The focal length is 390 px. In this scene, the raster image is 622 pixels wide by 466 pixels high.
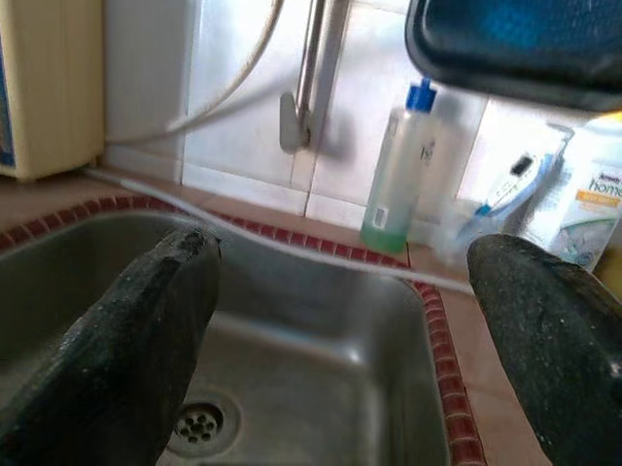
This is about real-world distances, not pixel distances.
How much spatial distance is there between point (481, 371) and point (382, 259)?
188mm

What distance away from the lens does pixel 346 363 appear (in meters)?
0.480

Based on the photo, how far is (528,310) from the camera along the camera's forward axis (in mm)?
77

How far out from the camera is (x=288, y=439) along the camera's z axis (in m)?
0.402

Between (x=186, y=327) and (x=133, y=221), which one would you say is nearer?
(x=186, y=327)

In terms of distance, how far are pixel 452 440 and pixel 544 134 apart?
33.9 centimetres

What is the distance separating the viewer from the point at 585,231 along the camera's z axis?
42.0cm

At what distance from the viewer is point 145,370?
0.197 ft

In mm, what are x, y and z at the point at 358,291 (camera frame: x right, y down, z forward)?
(57, 78, 462)

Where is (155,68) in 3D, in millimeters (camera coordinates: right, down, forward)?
(-209, -213, 523)

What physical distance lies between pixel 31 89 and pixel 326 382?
45.8cm

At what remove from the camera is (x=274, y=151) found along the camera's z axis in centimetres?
53.3

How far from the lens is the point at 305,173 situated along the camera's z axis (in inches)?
21.07

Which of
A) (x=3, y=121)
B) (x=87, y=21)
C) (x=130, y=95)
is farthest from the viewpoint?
(x=130, y=95)

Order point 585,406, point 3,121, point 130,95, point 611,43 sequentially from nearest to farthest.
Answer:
point 585,406 < point 611,43 < point 3,121 < point 130,95

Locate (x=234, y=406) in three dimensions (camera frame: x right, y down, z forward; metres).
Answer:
(-0.083, 0.200, 0.428)

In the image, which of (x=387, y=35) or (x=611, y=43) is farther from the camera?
(x=387, y=35)

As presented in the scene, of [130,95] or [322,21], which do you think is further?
[130,95]

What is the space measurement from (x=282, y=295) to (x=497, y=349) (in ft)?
1.354

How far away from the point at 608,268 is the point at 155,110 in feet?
2.057

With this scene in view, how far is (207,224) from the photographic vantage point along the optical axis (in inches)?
18.95

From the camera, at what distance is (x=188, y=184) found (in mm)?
568

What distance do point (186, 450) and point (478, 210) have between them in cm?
39.7
